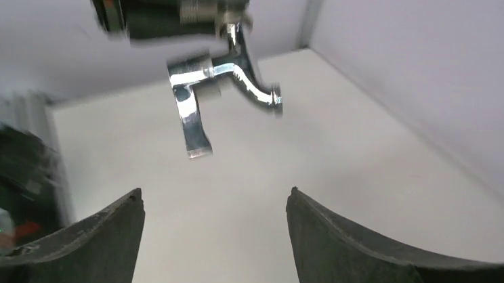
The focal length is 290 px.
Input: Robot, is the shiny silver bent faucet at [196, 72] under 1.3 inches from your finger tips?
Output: nope
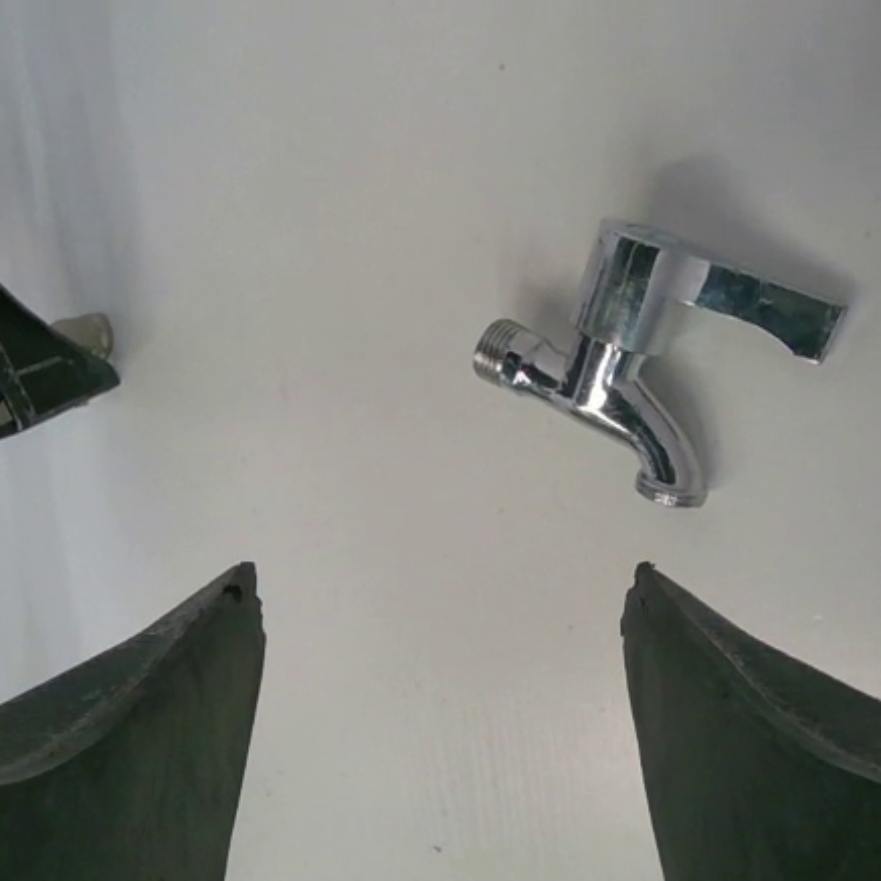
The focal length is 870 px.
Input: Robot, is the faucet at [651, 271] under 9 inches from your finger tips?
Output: yep
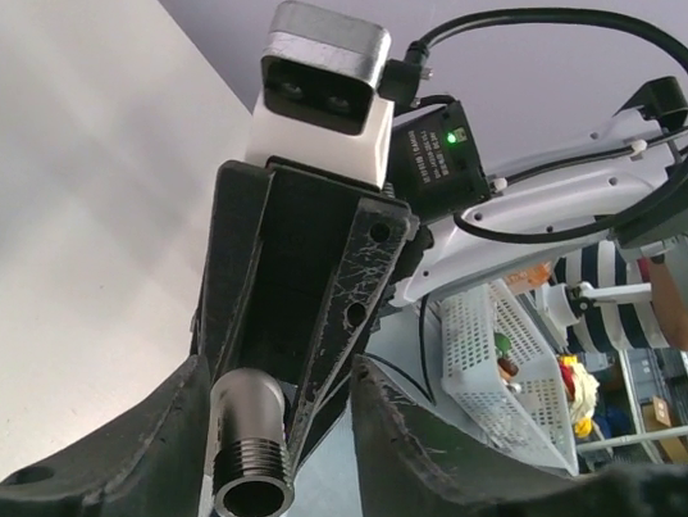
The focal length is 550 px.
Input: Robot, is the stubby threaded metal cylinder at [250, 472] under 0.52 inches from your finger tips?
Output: nope
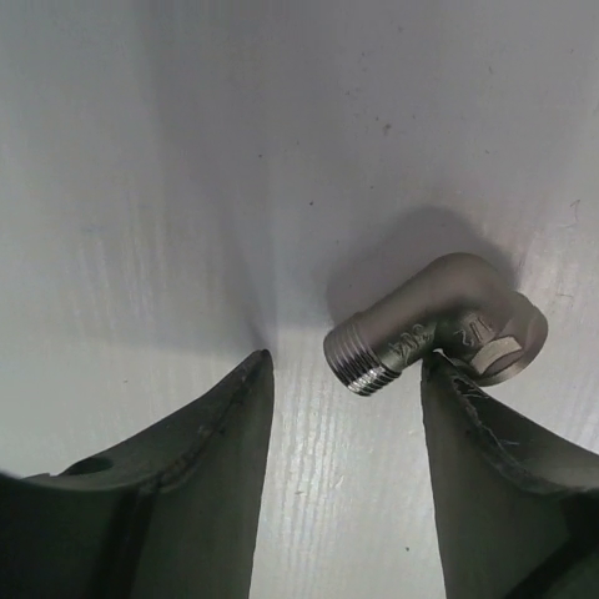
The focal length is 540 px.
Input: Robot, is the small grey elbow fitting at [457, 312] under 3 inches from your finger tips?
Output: yep
